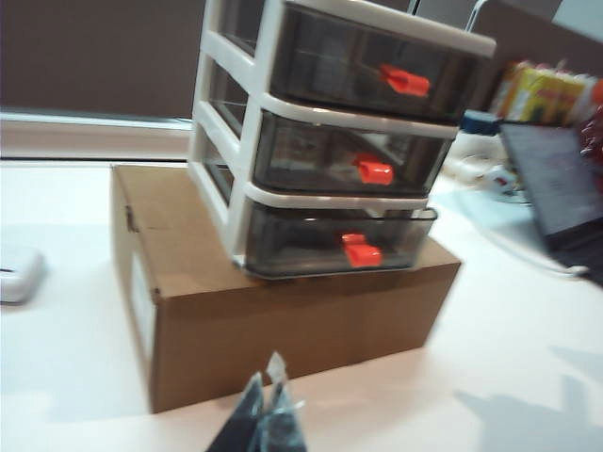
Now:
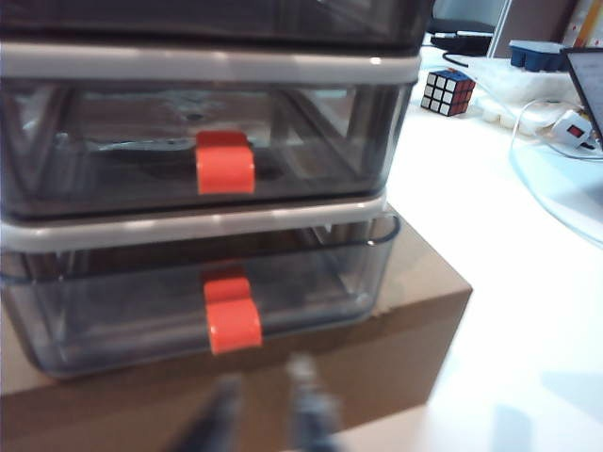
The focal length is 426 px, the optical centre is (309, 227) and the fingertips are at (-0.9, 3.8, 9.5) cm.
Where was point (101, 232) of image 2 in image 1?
[308, 199]
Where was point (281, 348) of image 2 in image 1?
[364, 283]
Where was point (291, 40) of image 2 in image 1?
[411, 114]
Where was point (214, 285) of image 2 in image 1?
[348, 236]
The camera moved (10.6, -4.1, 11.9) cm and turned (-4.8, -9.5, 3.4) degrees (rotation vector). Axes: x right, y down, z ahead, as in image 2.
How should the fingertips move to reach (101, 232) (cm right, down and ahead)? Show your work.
In image 1: (308, 199)
Lens distortion: small
Without the rotation = (308, 199) rotated by (4.8, 9.5, -3.4) degrees = (377, 160)
Disparity in x = 377 - 101 = 276 px
Pixels from centre = 377 - 309 = 68 px
Depth = (focal length · move right - pixels from centre · move ahead) / disparity = (426 · 10.6 - 68 · 11.9) / 276 = (4515.6 - 809.2) / 276 = 3706.4 / 276 = 13.4 cm
Right of the camera = (x - centre x) · depth / focal length = (101 - 309) · 13.4 / 426 = -6.5 cm
Down from the camera = (y - centre y) · depth / focal length = (232 - 227) · 13.4 / 426 = 0.2 cm
Offset = (right, down, depth) - fingertips = (-6.5, 0.2, 13.4) - (-0.9, 3.8, 9.5) = (-5.6, -3.6, 3.9) cm
Between the fingers? no
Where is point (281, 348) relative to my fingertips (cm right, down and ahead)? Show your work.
In image 1: (364, 283)
Lens distortion: small
Without the rotation = (364, 283) rotated by (4.8, 9.5, -3.4) degrees = (440, 243)
Disparity in x = 440 - 281 = 159 px
Pixels from centre = 440 - 309 = 131 px
Depth = (focal length · move right - pixels from centre · move ahead) / disparity = (426 · 10.6 - 131 · 11.9) / 159 = (4515.6 - 1558.9) / 159 = 2956.7 / 159 = 18.6 cm
Right of the camera = (x - centre x) · depth / focal length = (281 - 309) · 18.6 / 426 = -1.2 cm
Down from the camera = (y - centre y) · depth / focal length = (348 - 227) · 18.6 / 426 = 5.3 cm
Offset = (right, down, depth) - fingertips = (-1.2, 5.3, 18.6) - (-0.9, 3.8, 9.5) = (-0.3, 1.5, 9.1) cm
Between the fingers? no
